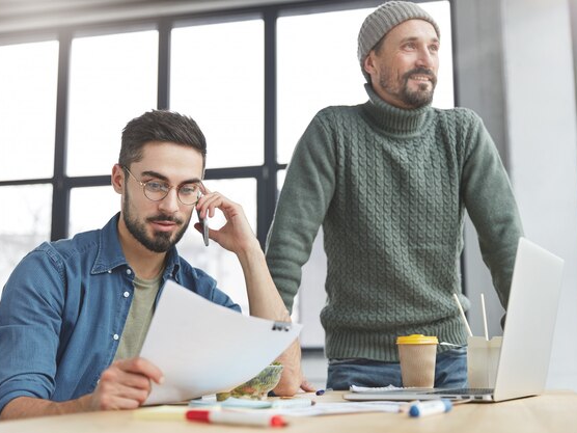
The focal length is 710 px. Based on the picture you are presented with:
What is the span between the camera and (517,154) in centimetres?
339

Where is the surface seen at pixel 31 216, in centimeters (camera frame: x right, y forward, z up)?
(-149, 416, 0)

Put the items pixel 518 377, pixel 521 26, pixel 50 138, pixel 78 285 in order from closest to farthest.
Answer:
pixel 518 377 < pixel 78 285 < pixel 521 26 < pixel 50 138

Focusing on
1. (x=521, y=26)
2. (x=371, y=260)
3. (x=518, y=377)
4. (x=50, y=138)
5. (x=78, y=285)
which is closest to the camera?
(x=518, y=377)

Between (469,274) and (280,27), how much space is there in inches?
67.6

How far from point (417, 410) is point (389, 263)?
0.84 metres

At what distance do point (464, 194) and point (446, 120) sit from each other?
19cm

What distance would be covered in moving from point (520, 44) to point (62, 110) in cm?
258

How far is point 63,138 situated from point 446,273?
3070mm

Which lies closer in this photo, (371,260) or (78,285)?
(78,285)

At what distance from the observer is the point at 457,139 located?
1.72 m

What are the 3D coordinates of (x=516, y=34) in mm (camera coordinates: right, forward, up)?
(1126, 3508, 898)

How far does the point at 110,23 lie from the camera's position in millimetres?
4214

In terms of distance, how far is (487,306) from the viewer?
11.1ft

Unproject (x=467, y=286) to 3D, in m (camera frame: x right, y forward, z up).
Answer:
(0.87, 3.45, -0.34)

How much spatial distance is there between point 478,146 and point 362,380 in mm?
626

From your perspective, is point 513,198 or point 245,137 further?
point 245,137

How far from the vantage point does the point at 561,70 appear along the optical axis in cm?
343

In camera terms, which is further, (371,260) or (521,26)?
(521,26)

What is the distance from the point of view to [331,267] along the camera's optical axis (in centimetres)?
176

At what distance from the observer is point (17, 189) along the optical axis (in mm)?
4212

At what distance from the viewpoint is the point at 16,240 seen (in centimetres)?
418

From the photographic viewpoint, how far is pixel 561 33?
3460 mm
